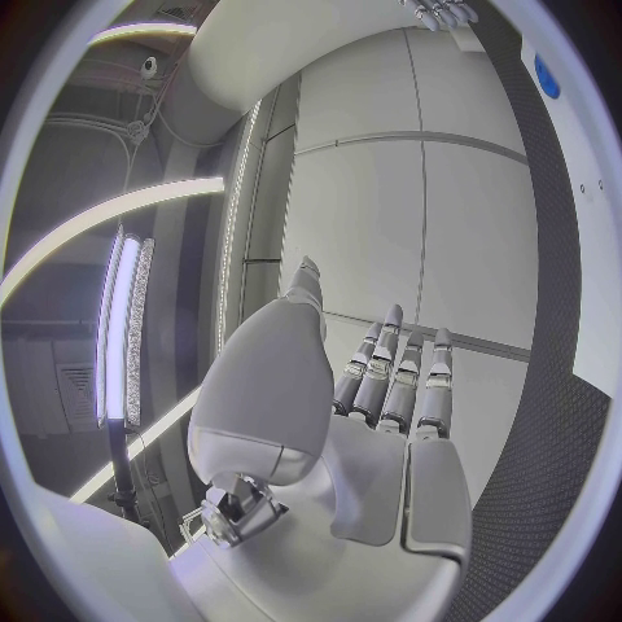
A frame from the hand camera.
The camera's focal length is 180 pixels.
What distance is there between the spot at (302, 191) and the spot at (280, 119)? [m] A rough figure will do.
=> Around 1.33 meters.
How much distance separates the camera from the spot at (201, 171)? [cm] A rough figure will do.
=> Around 179 centimeters.
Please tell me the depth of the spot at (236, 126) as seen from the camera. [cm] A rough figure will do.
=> Around 157 centimeters.
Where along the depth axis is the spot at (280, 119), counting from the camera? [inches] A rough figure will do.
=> Around 64 inches.
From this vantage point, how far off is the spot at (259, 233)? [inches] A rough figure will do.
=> Around 72 inches.
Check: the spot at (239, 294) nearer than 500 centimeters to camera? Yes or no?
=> Yes.
